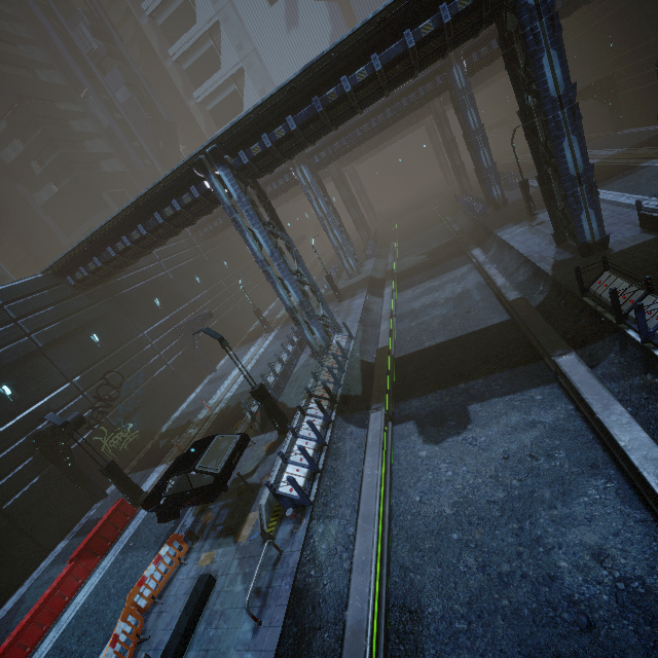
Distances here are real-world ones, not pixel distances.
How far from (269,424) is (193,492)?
542 centimetres

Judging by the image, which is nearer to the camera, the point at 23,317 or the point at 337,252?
the point at 23,317

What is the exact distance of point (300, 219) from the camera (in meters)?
64.6

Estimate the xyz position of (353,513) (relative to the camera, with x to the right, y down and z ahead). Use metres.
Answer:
(0.75, 5.73, 10.22)

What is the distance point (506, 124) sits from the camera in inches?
2175

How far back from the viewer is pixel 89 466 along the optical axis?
18.3 m

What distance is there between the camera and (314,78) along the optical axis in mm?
13141

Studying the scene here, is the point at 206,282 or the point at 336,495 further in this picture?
the point at 206,282

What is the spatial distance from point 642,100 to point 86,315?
45103 mm

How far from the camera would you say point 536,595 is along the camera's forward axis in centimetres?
662

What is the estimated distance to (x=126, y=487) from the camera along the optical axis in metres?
14.9

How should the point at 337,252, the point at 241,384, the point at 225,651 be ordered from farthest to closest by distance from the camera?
the point at 337,252 → the point at 241,384 → the point at 225,651

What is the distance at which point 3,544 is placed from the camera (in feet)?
47.2

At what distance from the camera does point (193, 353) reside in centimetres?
2744

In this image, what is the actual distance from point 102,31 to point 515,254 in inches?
2489

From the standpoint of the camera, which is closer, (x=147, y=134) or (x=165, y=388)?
(x=165, y=388)

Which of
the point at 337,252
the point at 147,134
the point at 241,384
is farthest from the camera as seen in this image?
the point at 147,134

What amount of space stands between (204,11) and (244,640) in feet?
215

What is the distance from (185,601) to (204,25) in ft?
210

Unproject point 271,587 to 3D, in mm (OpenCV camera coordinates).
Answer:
(-1455, 6595, 8391)

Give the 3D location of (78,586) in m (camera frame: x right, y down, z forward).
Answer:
(-9.24, 9.51, 12.15)

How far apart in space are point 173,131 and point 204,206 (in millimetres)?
47856

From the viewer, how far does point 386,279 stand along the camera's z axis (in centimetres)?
2806
